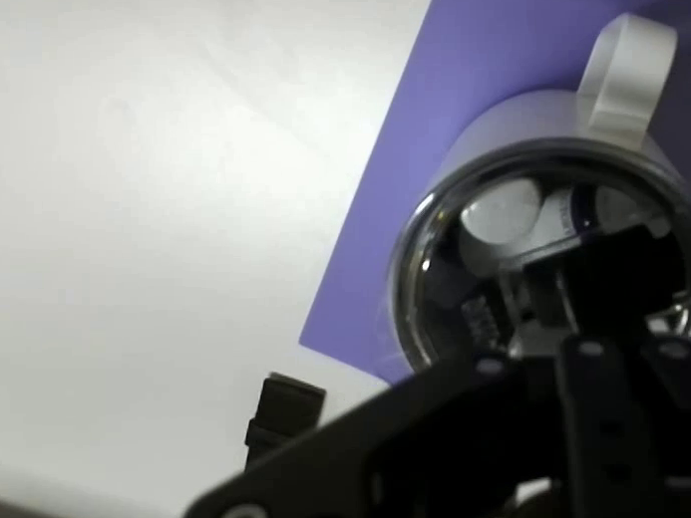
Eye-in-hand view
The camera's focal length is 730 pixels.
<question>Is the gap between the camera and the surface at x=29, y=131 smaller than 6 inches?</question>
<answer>no</answer>
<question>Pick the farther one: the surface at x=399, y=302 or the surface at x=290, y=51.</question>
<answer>the surface at x=290, y=51</answer>
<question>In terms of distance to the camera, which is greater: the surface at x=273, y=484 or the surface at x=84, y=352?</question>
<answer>the surface at x=84, y=352</answer>
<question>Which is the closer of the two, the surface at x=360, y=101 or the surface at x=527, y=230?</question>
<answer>the surface at x=527, y=230</answer>
